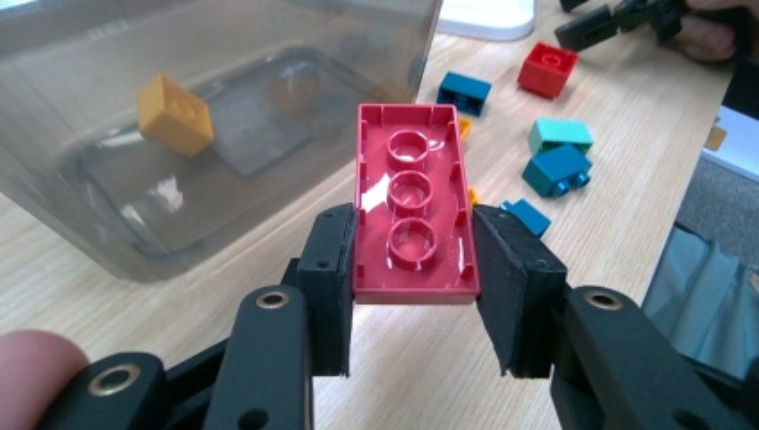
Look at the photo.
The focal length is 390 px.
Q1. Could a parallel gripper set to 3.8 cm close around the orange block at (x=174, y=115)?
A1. yes

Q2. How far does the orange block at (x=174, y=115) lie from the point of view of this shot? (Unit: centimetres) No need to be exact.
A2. Around 12 cm.

